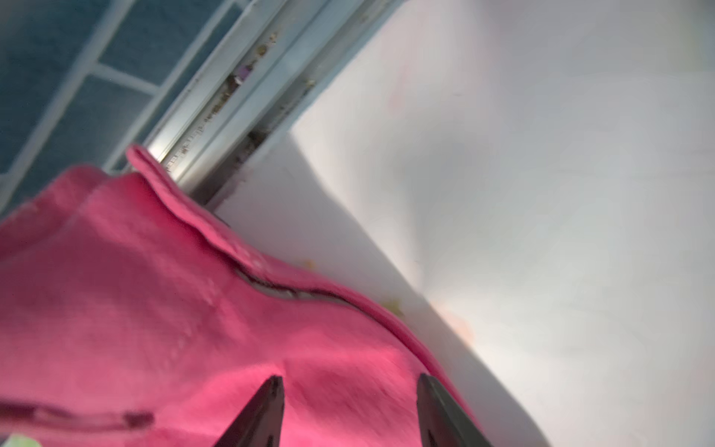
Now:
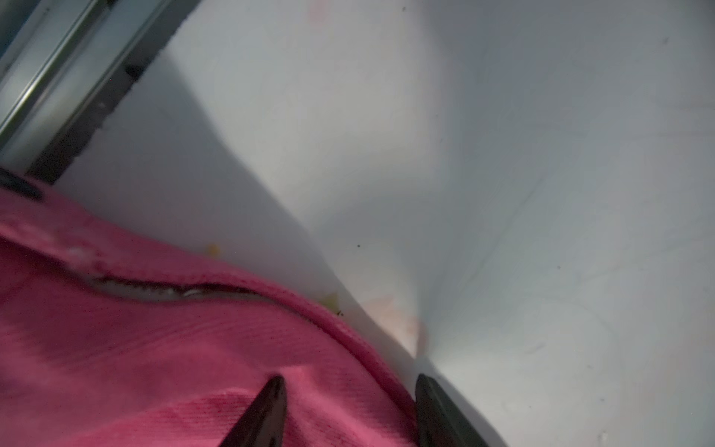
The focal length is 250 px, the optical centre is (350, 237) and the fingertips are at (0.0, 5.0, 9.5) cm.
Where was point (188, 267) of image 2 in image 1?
[303, 277]
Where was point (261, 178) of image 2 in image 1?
[350, 212]
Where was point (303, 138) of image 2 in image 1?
[380, 184]
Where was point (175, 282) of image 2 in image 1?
[297, 287]
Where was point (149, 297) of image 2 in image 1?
[279, 295]
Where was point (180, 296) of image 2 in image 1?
[295, 296]
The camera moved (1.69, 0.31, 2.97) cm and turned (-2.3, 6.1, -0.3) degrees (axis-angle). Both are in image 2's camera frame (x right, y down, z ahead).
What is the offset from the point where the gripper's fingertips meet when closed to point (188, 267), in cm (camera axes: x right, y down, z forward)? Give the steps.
Match in image 1: (303, 277)
Lens distortion: small
Without the rotation = (303, 277) rotated by (2.3, -6.1, 0.3) degrees = (275, 267)
Shift in x = 275 − 188 = 87 px
Pixels from centre = 275 − 350 = -75 px
Depth = (focal length × move right − pixels from centre × move ahead) ÷ shift = (250 × 1.69 − (-75) × 2.97) ÷ 87 = (422.5 − (-222.75)) ÷ 87 = 645.25 ÷ 87 = 7.4 cm
Right of the camera = (x − centre x) × depth ÷ focal length = (188 − 350) × 7.4 ÷ 250 = -4.8 cm
Down from the camera = (y − centre y) × depth ÷ focal length = (267 − 237) × 7.4 ÷ 250 = 0.9 cm
From the fingertips = (right, down, depth) − fingertips = (-4.8, 0.9, 7.4) − (0.0, 5.0, 9.5) = (-4.8, -4.1, -2.1) cm
Would the fingertips close on that exact spot? no
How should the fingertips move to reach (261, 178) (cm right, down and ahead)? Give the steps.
Match in image 1: (350, 212)
Lens distortion: small
Without the rotation = (350, 212) rotated by (2.3, -6.1, 0.3) degrees = (323, 202)
Shift in x = 323 − 261 = 62 px
Pixels from centre = 323 − 350 = -27 px
Depth = (focal length × move right − pixels from centre × move ahead) ÷ shift = (250 × 1.69 − (-27) × 2.97) ÷ 62 = (422.5 − (-80.19)) ÷ 62 = 502.69 ÷ 62 = 8.1 cm
Right of the camera = (x − centre x) × depth ÷ focal length = (261 − 350) × 8.1 ÷ 250 = -2.9 cm
Down from the camera = (y − centre y) × depth ÷ focal length = (178 − 237) × 8.1 ÷ 250 = -1.9 cm
From the fingertips = (right, down, depth) − fingertips = (-2.9, -1.9, 8.1) − (0.0, 5.0, 9.5) = (-2.9, -6.9, -1.4) cm
Would the fingertips close on that exact spot? no
